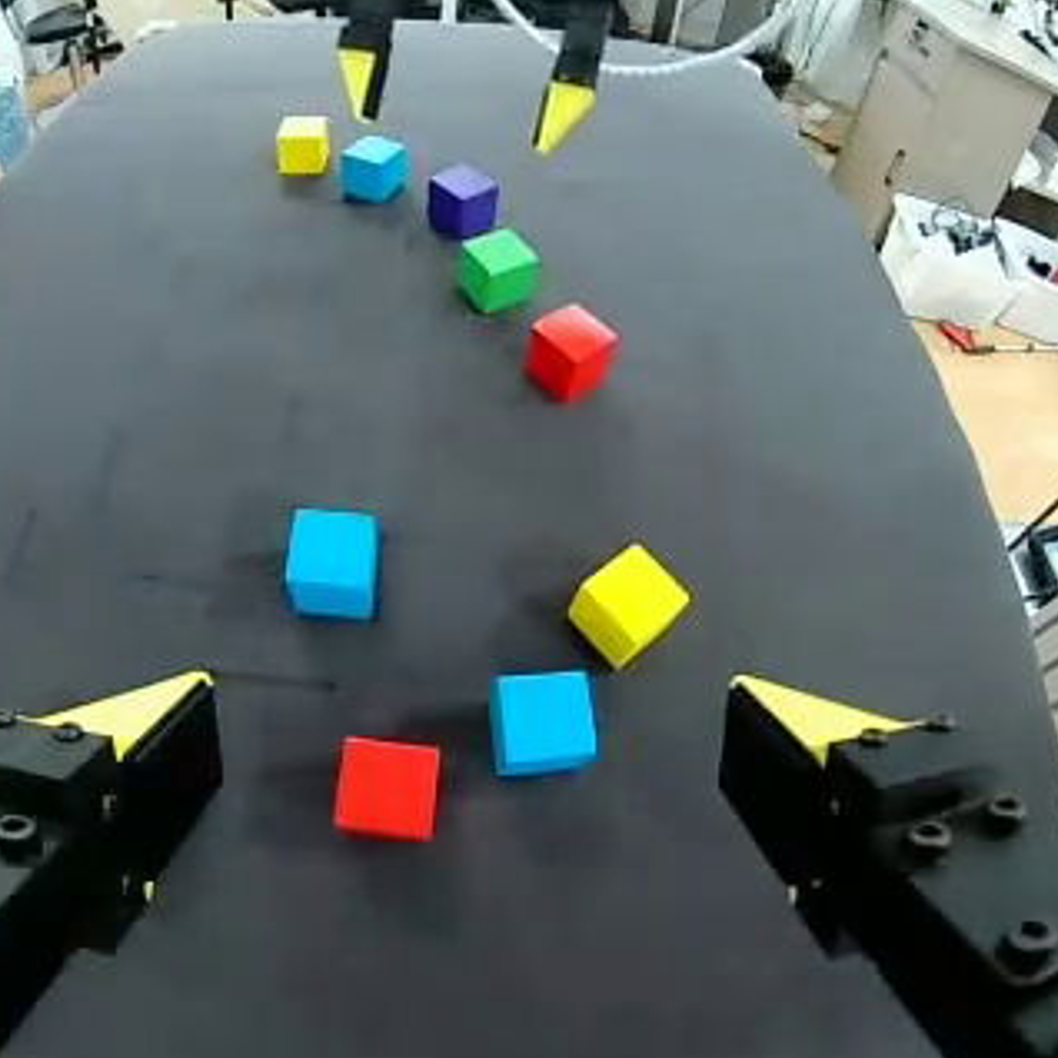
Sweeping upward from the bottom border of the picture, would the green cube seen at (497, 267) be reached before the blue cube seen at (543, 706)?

No

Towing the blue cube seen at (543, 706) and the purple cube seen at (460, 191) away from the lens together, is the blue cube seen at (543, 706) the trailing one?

Yes

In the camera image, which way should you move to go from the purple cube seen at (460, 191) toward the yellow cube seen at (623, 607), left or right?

Right

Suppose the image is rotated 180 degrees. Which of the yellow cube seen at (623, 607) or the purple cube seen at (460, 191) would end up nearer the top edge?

The yellow cube

